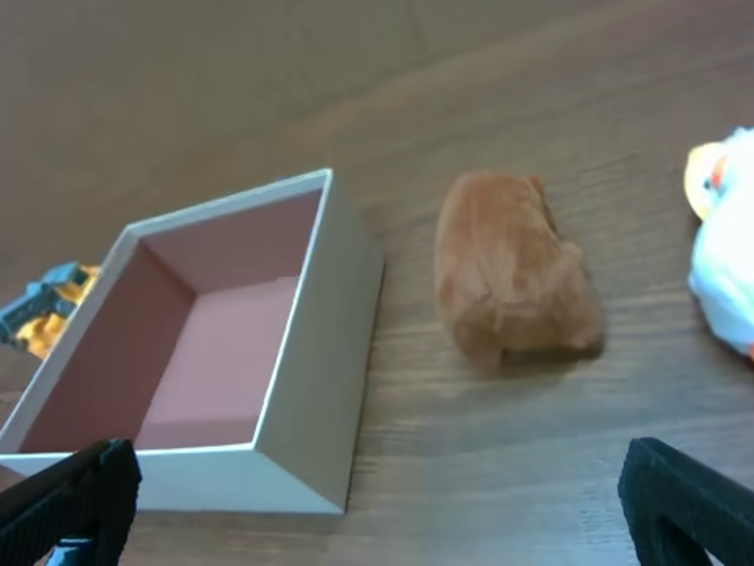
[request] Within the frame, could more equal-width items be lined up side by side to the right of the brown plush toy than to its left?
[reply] no
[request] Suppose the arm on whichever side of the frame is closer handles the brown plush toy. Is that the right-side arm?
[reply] yes
